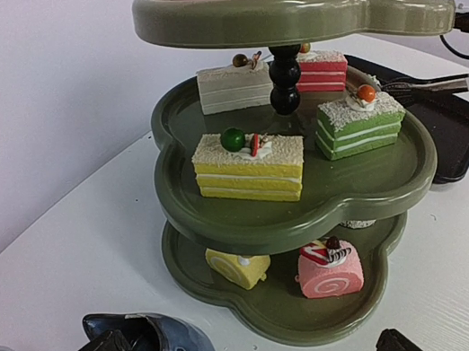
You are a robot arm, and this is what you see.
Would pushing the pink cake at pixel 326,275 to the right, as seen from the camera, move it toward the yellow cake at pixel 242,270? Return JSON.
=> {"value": "no"}
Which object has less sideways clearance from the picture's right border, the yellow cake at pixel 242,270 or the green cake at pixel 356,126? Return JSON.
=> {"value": "the green cake"}
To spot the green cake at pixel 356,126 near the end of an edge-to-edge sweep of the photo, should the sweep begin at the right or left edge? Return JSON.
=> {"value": "left"}
